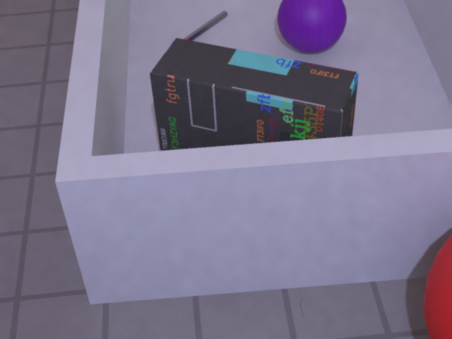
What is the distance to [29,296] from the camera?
1.071 feet

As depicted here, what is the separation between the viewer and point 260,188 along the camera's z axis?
0.280 metres

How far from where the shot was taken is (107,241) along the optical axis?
0.295 meters

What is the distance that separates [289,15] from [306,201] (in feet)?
0.541

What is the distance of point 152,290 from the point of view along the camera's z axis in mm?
319

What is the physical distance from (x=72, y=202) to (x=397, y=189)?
123 mm

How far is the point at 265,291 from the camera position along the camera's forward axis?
0.323 metres

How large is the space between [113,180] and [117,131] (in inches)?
3.86

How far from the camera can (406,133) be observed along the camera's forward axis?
0.281m

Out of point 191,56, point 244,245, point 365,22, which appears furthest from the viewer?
point 365,22

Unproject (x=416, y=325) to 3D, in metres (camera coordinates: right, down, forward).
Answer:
(0.078, 0.064, 0.308)

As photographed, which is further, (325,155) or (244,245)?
(244,245)

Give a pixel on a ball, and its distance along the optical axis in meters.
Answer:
(311, 23), 0.414 meters

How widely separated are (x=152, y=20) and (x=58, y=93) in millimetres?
83

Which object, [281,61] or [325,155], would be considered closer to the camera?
[325,155]

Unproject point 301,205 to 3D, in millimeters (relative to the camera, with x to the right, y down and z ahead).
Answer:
(29, 14, 288)

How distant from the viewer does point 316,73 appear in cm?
31.0

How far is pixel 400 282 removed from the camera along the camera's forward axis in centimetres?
32.4
